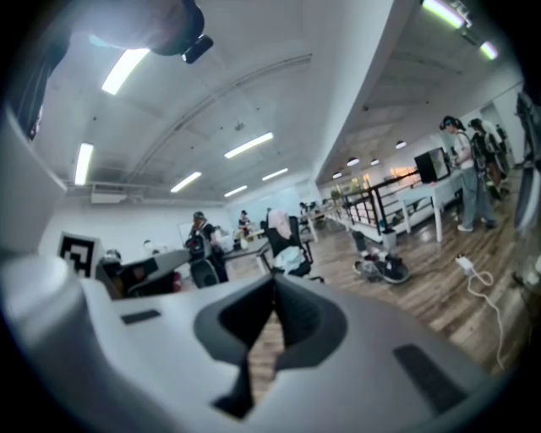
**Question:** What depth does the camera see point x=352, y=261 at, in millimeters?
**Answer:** 1799

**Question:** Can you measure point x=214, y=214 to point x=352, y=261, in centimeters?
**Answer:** 599.5

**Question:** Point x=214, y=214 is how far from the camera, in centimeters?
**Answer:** 594.2

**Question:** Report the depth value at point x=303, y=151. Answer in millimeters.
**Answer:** 5730

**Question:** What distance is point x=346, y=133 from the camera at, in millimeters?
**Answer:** 2068

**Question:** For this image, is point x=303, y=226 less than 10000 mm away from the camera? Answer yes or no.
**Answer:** yes

